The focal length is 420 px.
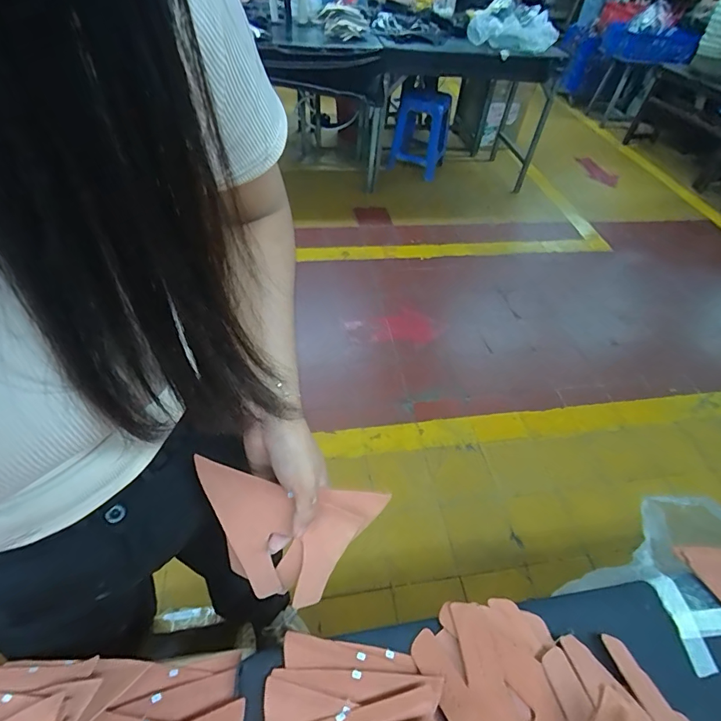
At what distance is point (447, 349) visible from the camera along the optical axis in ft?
5.822

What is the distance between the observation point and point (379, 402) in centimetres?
152.7

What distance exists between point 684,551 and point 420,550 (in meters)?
0.827

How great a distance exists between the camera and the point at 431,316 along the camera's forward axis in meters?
1.922

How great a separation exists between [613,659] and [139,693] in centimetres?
46.0

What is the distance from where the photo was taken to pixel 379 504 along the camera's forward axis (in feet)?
1.306

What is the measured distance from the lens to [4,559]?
12.60 inches

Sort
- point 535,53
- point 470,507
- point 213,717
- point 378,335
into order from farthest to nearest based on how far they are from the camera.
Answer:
point 535,53, point 378,335, point 470,507, point 213,717

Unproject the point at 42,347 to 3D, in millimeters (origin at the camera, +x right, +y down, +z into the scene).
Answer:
(-142, -6, 188)

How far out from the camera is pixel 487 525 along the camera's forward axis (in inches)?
50.49

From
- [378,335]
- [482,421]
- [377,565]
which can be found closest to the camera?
[377,565]

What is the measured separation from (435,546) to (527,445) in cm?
48.0

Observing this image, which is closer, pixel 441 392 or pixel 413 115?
pixel 441 392

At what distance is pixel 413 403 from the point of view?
5.067ft

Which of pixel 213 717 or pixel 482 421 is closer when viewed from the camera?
pixel 213 717

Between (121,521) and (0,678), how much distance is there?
0.232 meters

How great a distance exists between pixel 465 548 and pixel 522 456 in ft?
1.231

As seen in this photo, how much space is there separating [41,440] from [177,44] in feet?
0.631

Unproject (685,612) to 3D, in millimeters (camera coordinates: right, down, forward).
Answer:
(358, 278, 464)

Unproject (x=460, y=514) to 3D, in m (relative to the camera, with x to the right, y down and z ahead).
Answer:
(0.310, 0.476, 1.303)

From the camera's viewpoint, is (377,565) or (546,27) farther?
(546,27)

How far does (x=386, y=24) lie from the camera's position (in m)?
2.089

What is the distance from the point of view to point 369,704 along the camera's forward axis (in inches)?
14.34
